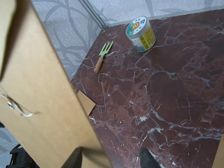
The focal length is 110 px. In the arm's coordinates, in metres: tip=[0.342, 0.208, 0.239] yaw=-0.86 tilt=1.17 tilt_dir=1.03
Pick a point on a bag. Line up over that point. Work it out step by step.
Bag: at (22, 74)
Where the gripper would land: (110, 152)
Offset right in the picture: about -0.021 m
Offset up in the picture: about 0.039 m
Picture right, in the arm's axes = (cos(yaw), sin(yaw)) = (cos(-0.86), sin(-0.86)) = (0.652, -0.758)
Picture up, in the arm's axes = (-sin(yaw), cos(yaw)) = (0.758, 0.652)
Move = offset right * picture right + offset up * picture up = -0.021 * (0.652, -0.758) + 0.039 * (0.758, 0.652) = (0.016, 0.041) m
Goal = tip + move = (0.342, 0.208) + (0.016, 0.041) = (0.358, 0.249) m
Distance to move = sqrt(0.016^2 + 0.041^2) = 0.044 m
Lined up before the move (within 0.02 m)? 0.044 >= 0.02, so no
